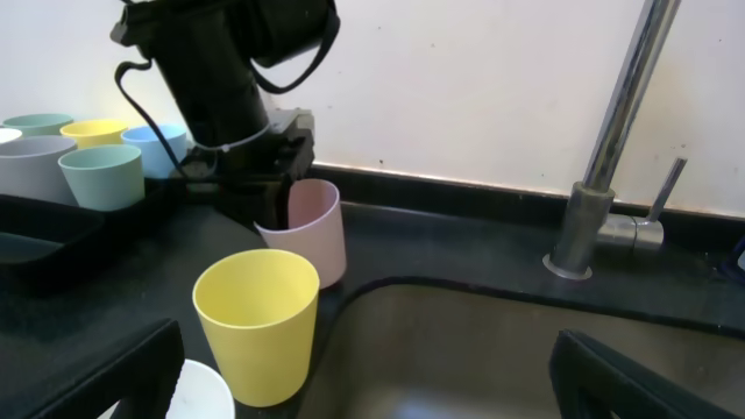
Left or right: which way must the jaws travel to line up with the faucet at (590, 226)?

Right, judging by the image.

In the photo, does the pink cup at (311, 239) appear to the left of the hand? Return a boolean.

true

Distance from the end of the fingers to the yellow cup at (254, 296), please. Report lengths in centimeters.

Estimated at 19.0 centimeters.

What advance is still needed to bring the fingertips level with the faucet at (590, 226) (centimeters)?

23.4 centimeters along the approach axis.

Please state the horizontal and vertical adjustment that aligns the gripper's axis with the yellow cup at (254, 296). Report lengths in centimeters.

It's 8.5 centimeters left and 10.5 centimeters down.

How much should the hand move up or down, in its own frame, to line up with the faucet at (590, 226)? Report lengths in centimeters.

It's 10.3 centimeters down.

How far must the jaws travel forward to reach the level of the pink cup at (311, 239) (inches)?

7.3 inches forward.

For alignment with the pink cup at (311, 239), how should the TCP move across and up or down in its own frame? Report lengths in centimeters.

Shift 5.1 centimeters left and 8.9 centimeters down.

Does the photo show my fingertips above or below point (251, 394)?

In the photo, the fingertips are above point (251, 394).

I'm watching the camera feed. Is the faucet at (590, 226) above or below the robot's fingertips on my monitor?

The faucet at (590, 226) appears above the robot's fingertips in the picture.

